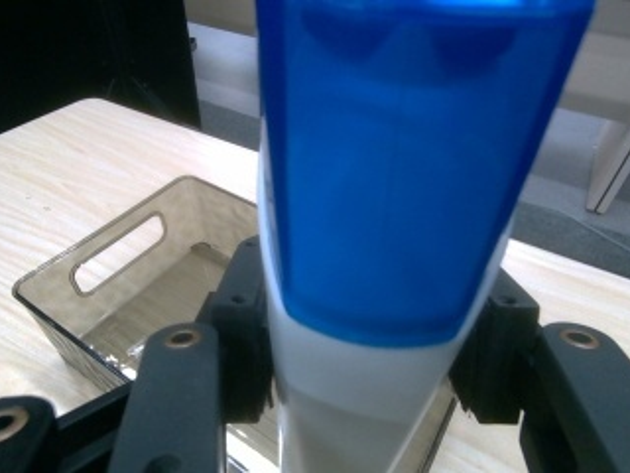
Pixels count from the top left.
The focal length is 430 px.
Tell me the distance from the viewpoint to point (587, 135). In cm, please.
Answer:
202 cm.
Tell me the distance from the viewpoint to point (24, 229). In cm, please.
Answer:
42 cm.
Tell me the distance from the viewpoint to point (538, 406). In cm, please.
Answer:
7 cm.
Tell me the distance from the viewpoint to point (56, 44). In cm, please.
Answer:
120 cm.
